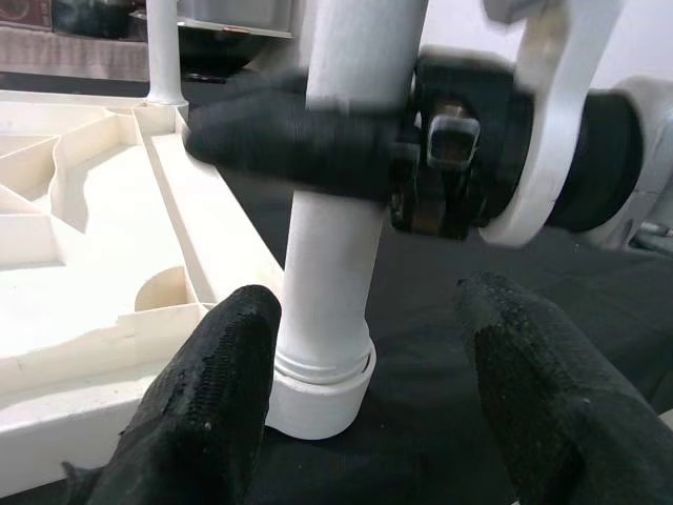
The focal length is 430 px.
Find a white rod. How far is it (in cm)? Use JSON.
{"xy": [164, 46], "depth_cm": 54.6}
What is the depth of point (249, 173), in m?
0.12
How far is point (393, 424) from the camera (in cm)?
21.9
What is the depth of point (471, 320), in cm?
8.9
